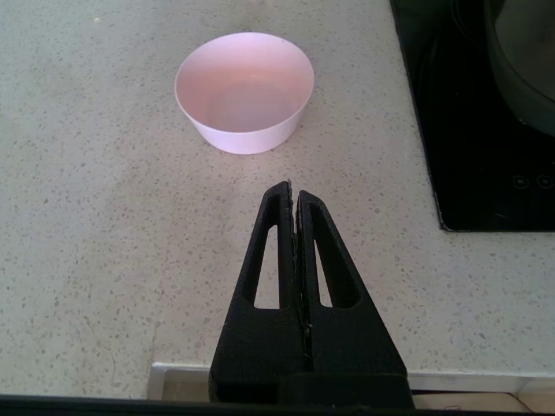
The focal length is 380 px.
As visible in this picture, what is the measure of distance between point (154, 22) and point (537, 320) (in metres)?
0.47

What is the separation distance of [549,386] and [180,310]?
256mm

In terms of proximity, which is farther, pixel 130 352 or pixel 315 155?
pixel 315 155

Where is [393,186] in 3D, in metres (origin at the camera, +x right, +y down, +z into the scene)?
(0.098, -0.018, 0.325)

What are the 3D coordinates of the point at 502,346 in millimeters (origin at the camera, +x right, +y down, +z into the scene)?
(152, 95, 262)

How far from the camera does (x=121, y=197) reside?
0.32 metres

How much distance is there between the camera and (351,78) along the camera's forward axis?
1.276ft

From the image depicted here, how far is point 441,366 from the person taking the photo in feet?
0.84

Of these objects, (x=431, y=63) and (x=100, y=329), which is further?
(x=431, y=63)

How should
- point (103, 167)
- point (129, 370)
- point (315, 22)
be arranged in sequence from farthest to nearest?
1. point (315, 22)
2. point (103, 167)
3. point (129, 370)

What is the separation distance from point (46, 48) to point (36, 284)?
28.8 cm

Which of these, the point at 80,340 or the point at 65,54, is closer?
the point at 80,340

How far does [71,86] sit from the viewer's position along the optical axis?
0.38m

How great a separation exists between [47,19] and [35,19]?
0.049ft

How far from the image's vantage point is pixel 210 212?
0.31 meters

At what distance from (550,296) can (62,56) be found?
0.51m

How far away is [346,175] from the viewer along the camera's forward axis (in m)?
0.33

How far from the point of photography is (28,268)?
28.7 cm

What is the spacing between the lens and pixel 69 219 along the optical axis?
1.010 feet

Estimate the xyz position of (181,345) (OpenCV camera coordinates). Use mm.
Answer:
(-68, 97, 259)

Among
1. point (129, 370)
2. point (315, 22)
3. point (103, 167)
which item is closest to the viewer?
point (129, 370)

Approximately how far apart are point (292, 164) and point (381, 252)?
0.11 m

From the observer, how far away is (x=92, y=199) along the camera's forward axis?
31.7cm
